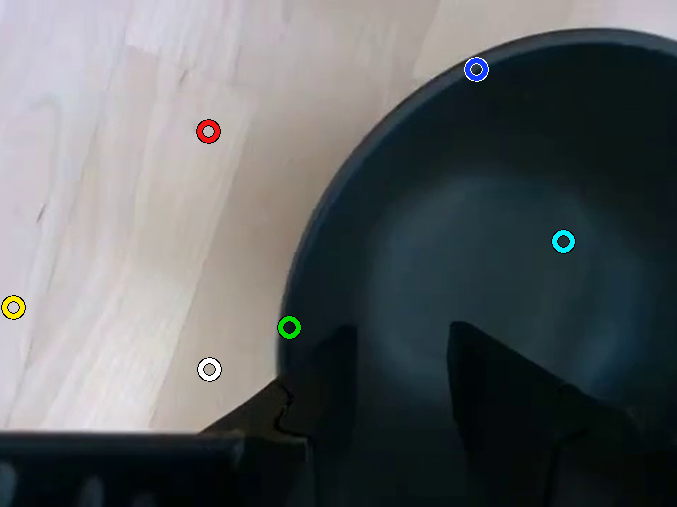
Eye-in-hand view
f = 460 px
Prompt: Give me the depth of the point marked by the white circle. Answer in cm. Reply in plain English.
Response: The depth is 18.0 centimetres.

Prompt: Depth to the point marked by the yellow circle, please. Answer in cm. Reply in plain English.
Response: Maybe 16.3 centimetres.

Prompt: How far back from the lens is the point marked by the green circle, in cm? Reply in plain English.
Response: It's 11.0 centimetres away.

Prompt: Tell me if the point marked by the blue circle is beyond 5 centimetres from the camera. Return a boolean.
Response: true

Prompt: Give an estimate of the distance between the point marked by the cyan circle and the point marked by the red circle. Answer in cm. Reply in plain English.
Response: About 12.8 centimetres, straight-line.

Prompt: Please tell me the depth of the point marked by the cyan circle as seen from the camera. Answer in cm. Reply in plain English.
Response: The point marked by the cyan circle sits about 15.2 centimetres away.

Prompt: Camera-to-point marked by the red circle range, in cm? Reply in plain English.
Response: That's 16.1 centimetres.

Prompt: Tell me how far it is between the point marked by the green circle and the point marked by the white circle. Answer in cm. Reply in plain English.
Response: approx 8.5 centimetres

